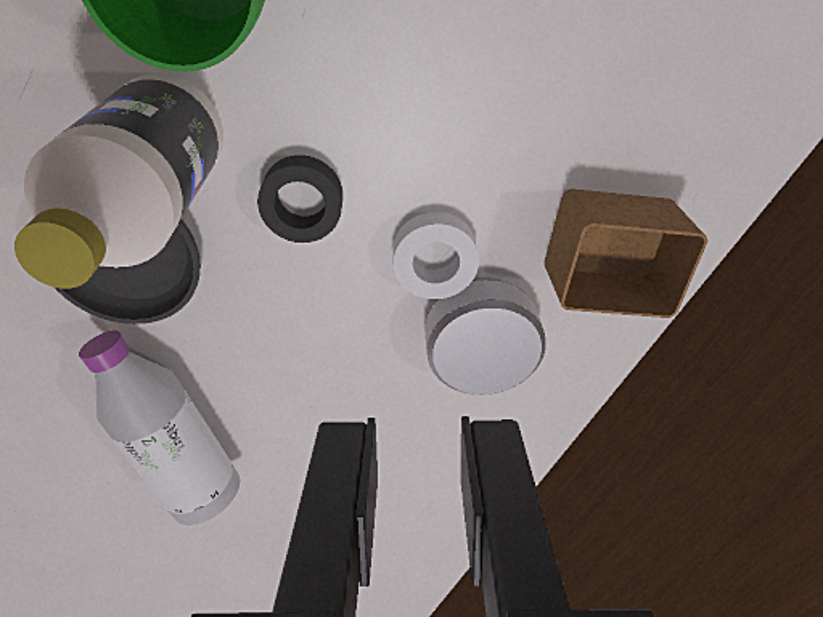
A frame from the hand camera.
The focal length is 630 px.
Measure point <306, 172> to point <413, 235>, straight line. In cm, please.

8

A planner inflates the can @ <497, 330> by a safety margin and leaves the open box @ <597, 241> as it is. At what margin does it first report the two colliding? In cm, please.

2

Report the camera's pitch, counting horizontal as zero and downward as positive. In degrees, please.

56

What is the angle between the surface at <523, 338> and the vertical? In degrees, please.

90

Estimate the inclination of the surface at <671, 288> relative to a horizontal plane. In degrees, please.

90

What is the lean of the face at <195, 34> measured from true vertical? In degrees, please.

11

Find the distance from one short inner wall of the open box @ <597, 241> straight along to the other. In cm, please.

7

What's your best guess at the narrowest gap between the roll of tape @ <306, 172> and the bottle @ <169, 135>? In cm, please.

3

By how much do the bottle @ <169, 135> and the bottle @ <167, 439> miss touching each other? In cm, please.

11

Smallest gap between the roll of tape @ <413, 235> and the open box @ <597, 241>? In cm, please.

5

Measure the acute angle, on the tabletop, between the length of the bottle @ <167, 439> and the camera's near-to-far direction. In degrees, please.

13

